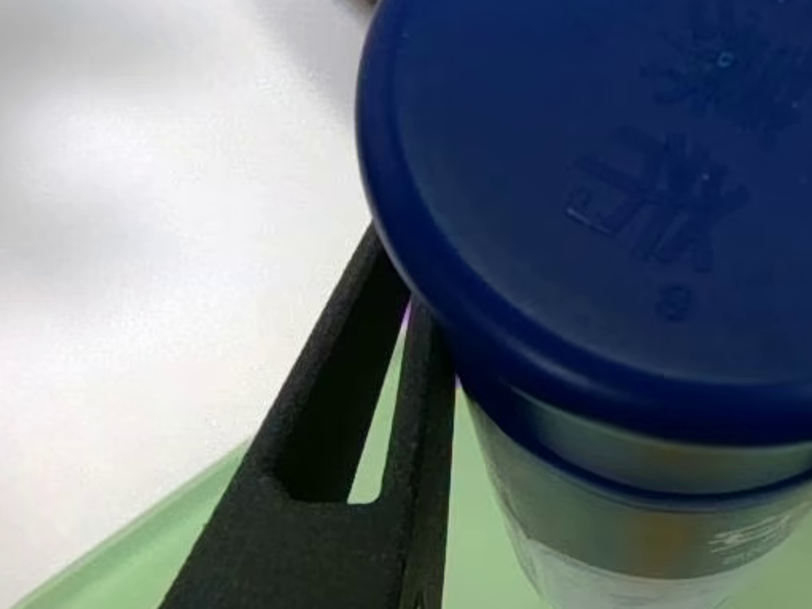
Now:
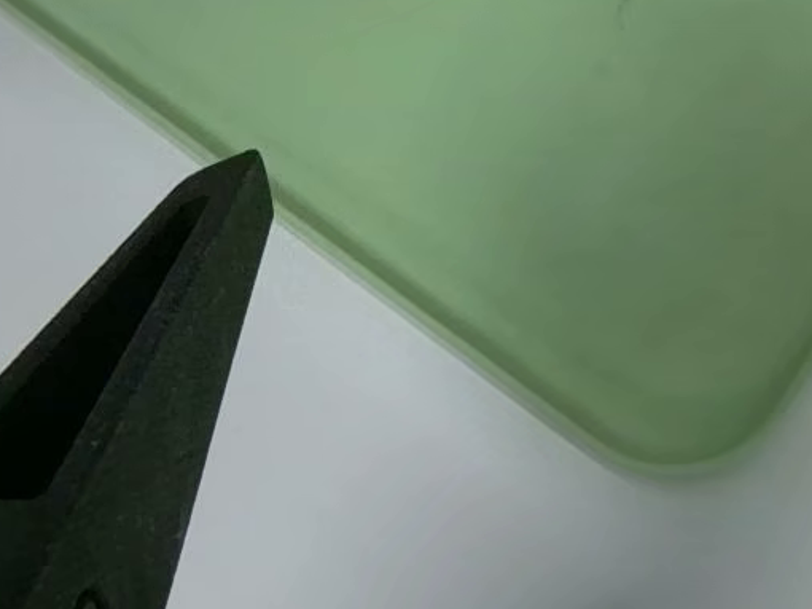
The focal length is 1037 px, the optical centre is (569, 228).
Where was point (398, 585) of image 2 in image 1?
out of view
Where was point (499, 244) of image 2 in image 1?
out of view
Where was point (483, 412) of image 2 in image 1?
out of view
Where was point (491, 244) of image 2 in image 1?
out of view
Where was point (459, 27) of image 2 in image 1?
out of view
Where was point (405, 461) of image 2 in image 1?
out of view
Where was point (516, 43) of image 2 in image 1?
out of view
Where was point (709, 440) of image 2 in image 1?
out of view
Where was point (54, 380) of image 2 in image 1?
on the gripper
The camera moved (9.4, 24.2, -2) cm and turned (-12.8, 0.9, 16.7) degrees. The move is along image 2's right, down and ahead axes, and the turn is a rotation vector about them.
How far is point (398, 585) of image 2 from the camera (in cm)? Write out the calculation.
Match in image 1: out of view, so can't triangulate
Depth by eye ≈ 28.6 cm
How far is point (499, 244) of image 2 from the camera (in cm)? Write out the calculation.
Match in image 1: out of view, so can't triangulate
Depth by eye ≈ 30.6 cm
